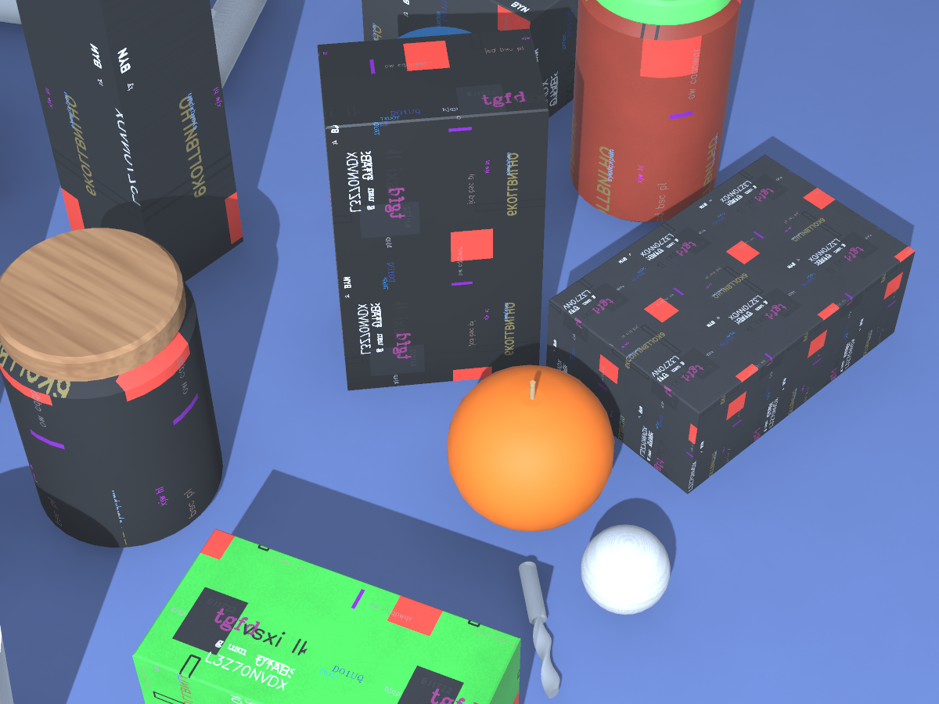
Q1. Looking at this photo, what's the depth of the box at [728, 317] in mm?
A1. About 813 mm.

Q2. Measure how far the jar at [109, 386] and the box at [728, 317] are from each other. Use mm.
A2. About 291 mm.

Q3. Can you tell how far the ball at [625, 569] is from the camera in mm?
A3. About 745 mm.

Q4. What is the distance between the camera and pixel [460, 290] in mm?
A4. About 818 mm.

Q5. How far does pixel [174, 650] lie from the point of view of this shot in mm?
A5. About 673 mm.

Q6. Say the depth of the jar at [109, 386]. Use mm.
A6. About 714 mm.

